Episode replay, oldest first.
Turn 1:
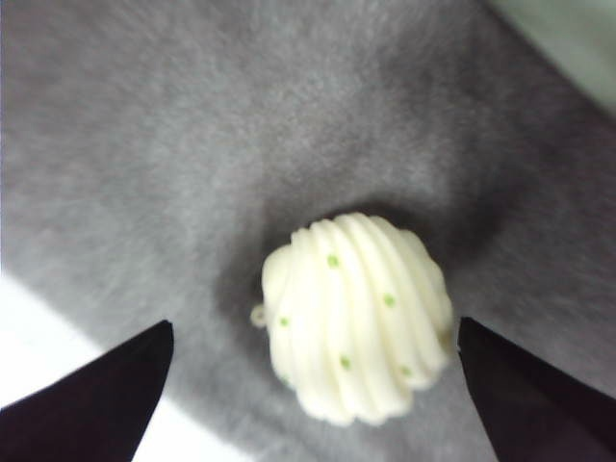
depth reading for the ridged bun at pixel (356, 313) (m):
0.105
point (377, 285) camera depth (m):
0.106
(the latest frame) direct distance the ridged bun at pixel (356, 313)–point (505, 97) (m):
0.076
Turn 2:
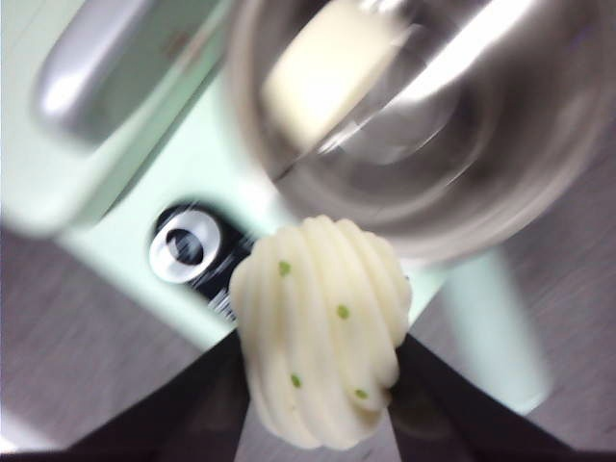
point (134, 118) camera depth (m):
0.218
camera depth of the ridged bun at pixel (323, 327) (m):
0.093
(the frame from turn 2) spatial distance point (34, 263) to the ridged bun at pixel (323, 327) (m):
0.289
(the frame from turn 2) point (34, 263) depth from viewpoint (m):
0.304
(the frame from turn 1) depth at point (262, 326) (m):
0.139
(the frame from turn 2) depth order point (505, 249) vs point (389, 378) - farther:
point (505, 249)
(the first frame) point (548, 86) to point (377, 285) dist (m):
0.077
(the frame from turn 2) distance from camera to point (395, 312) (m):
0.099
